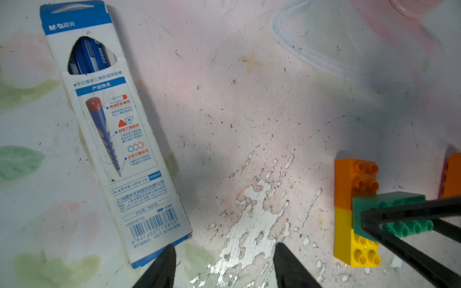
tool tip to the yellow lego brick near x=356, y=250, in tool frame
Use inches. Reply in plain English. Estimate: 4.9 inches to the right, 2.2 inches down and 1.4 inches forward.
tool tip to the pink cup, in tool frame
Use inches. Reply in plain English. Estimate: 9.8 inches to the right, 5.9 inches up and 8.3 inches forward.
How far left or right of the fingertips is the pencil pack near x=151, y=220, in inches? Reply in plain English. Just about 2.2 inches to the left.
